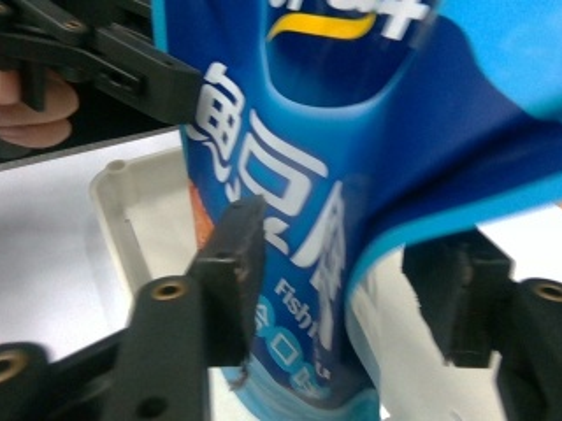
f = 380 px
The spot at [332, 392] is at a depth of 12 centimeters.
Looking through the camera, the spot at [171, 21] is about 15 centimeters away.
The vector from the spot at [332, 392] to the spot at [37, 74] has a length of 16 centimeters.
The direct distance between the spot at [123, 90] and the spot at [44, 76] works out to 4 centimeters.
